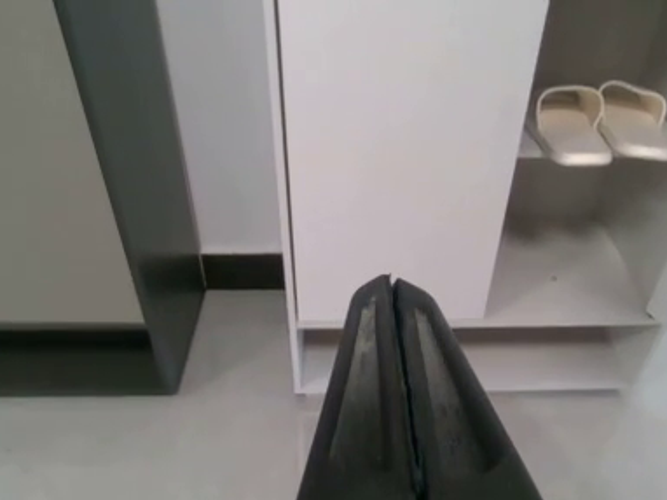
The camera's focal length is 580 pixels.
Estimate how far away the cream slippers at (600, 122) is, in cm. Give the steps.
Real span: about 15.8 cm
Opposite edges: (533, 128), (663, 118)
Apparent span = sqrt((663 - 533)^2 + (128 - 118)^2) = 130 px
Distance from the camera = focal length * real span / apparent span = 580 * 15.8 / 130 = 70.5 cm
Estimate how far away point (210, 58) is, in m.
0.796
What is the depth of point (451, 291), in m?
0.722
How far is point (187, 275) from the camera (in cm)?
90.4
